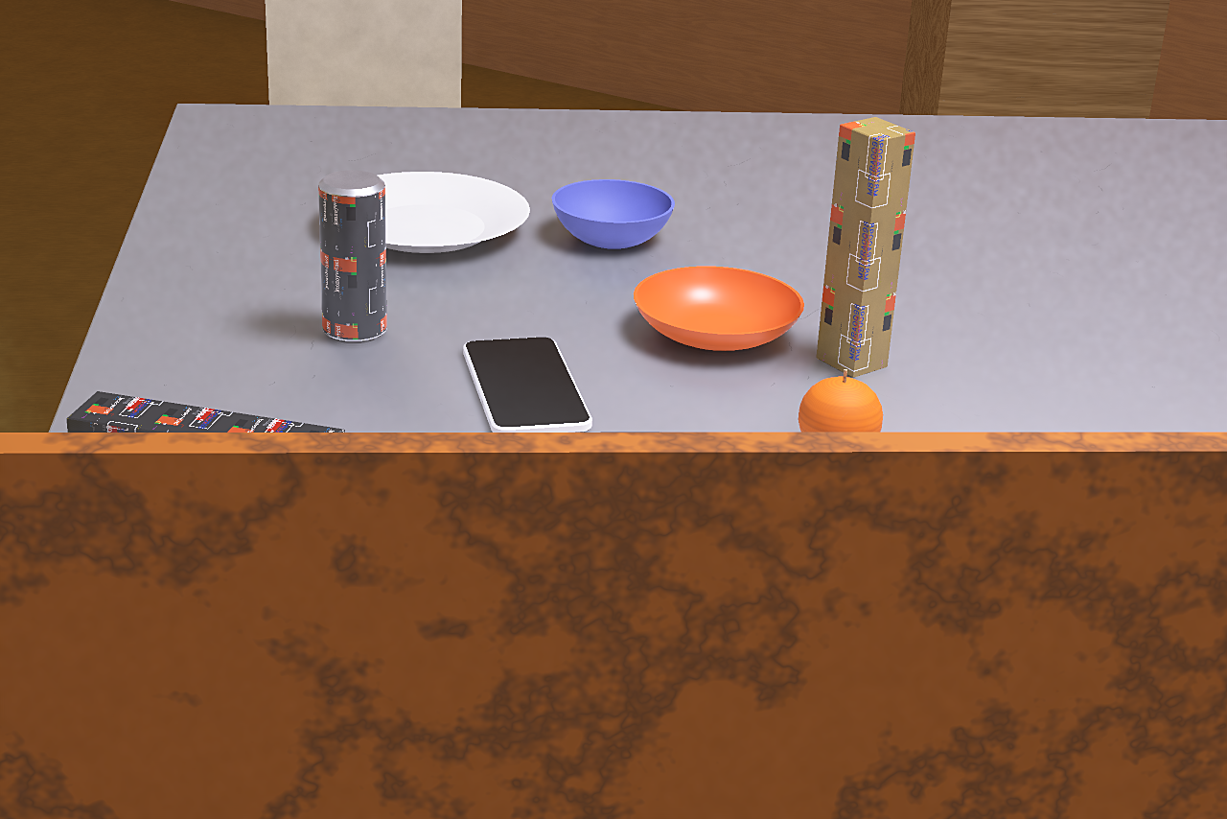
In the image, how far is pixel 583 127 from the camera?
2.076 m

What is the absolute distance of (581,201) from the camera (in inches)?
71.03

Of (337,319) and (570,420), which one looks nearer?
(570,420)

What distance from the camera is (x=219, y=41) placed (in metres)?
5.082

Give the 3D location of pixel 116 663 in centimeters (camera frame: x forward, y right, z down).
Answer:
(89.5, -23.6, 12.1)

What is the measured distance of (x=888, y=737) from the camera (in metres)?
0.954

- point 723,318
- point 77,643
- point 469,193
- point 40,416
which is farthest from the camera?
point 40,416

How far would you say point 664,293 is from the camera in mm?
1624

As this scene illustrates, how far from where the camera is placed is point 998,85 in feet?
13.378

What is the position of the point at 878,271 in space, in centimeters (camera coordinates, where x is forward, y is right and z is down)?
(149.8, 21.1, -10.9)

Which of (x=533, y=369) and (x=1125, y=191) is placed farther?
(x=1125, y=191)

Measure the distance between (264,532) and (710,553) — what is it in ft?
0.688

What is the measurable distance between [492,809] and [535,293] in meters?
0.765

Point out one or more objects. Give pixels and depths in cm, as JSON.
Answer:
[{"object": "plate", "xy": [448, 211], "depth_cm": 181.5}, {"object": "phone", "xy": [526, 386], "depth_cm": 147.2}]

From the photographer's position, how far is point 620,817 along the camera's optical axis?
3.160 ft

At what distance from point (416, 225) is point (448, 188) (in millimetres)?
82

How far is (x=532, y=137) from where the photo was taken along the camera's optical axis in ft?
6.681

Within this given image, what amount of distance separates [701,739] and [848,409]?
0.475m
